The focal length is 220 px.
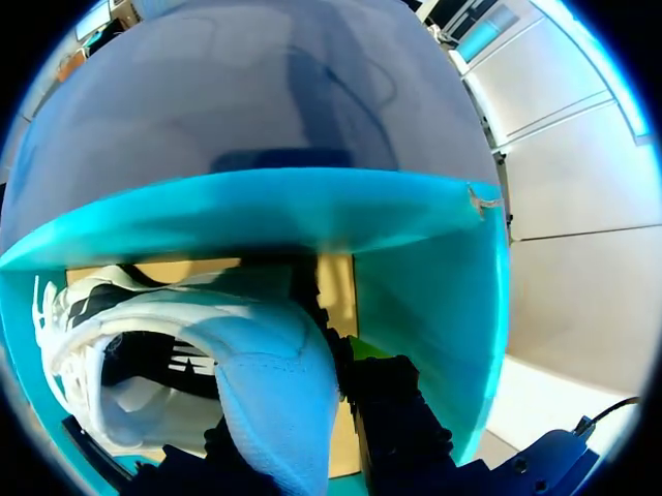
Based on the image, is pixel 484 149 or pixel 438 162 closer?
pixel 438 162

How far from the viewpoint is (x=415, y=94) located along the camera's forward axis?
0.211 m

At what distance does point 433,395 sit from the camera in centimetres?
7.2

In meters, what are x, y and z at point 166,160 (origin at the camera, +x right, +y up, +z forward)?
(-0.160, 0.091, 0.156)

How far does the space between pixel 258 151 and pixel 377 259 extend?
0.139m

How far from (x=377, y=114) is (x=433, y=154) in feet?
0.254

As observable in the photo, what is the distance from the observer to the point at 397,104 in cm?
20.4

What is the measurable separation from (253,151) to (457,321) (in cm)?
19.4

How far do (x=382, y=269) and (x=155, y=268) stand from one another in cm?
18.4

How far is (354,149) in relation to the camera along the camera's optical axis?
19.0 cm

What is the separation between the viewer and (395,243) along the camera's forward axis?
103 millimetres

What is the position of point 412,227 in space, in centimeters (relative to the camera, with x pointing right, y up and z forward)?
(2.7, 0.8, 6.8)

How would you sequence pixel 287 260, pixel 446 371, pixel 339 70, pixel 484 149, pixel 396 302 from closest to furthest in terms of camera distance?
1. pixel 446 371
2. pixel 396 302
3. pixel 287 260
4. pixel 339 70
5. pixel 484 149

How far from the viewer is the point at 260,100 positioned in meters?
0.175

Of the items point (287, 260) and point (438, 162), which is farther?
point (438, 162)

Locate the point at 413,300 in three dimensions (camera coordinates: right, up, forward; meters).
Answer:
(0.037, -0.021, 0.091)

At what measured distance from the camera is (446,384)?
65 mm

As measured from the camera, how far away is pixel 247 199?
0.127 feet

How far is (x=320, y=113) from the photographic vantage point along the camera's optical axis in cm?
18.6

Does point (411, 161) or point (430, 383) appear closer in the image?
point (430, 383)

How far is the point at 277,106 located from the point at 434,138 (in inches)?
7.03

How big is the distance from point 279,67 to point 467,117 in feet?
0.866

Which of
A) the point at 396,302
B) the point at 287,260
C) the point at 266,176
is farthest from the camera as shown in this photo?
the point at 287,260
